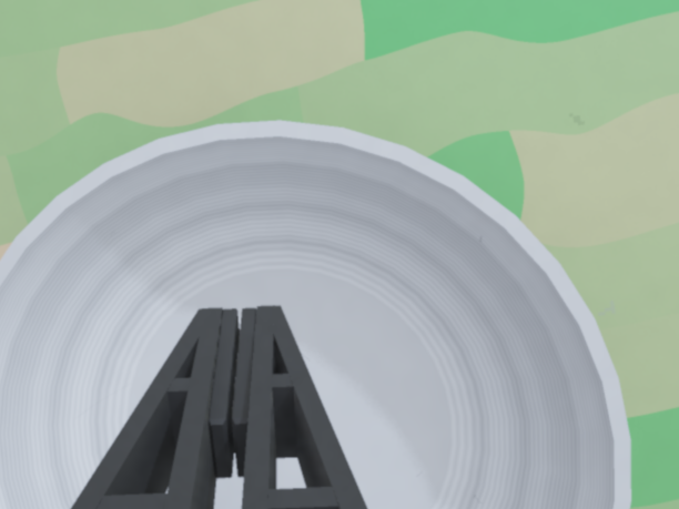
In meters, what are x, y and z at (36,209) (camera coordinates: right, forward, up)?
(-0.073, 0.179, 0.011)

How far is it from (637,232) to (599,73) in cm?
3.5

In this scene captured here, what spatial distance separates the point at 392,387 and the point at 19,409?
0.275ft

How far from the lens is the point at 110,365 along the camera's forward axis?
175 millimetres

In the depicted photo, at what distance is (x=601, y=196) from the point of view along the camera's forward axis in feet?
0.557

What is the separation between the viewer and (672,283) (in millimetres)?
171

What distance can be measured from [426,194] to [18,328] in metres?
0.091

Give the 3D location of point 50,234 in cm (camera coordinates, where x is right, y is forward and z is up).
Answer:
(-5.9, 15.2, 0.4)

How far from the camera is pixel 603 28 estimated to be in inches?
6.54

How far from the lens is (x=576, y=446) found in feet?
0.510

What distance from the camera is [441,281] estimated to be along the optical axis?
0.164 meters

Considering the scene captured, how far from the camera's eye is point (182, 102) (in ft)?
0.570

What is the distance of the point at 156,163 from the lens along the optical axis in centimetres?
14.9

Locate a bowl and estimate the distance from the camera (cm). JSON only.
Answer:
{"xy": [366, 295], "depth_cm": 17.2}
